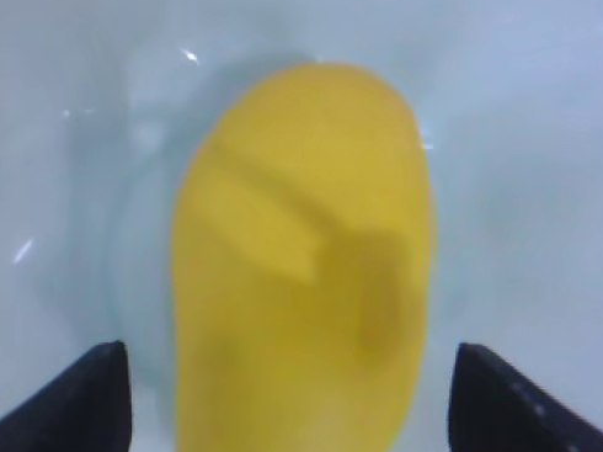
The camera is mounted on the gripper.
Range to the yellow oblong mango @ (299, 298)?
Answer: About 13.4 centimeters.
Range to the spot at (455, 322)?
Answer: About 19.1 centimeters.
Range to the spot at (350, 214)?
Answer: About 13.7 centimeters.
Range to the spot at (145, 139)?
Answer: About 17.4 centimeters.
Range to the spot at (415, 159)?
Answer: About 15.6 centimeters.
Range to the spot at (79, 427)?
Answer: About 9.2 centimeters.
